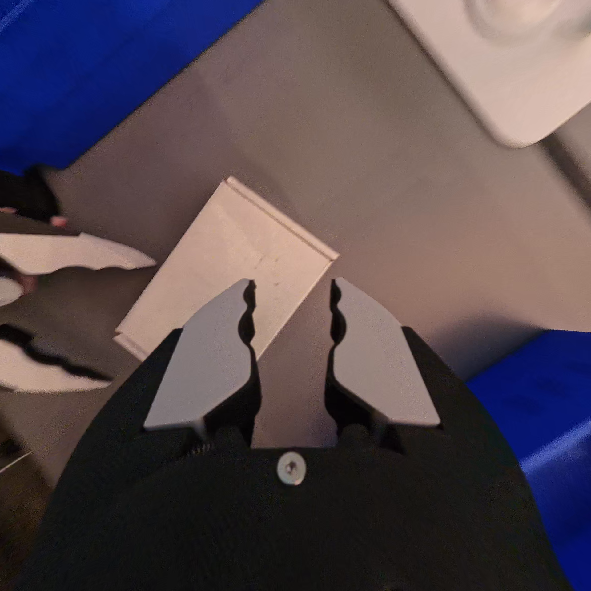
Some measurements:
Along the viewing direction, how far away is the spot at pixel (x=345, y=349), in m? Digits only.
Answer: 0.084
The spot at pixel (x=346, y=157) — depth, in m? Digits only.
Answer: 0.235
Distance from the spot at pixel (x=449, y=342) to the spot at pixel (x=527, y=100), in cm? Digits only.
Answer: 22.7
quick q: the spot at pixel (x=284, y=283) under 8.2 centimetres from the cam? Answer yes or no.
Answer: No
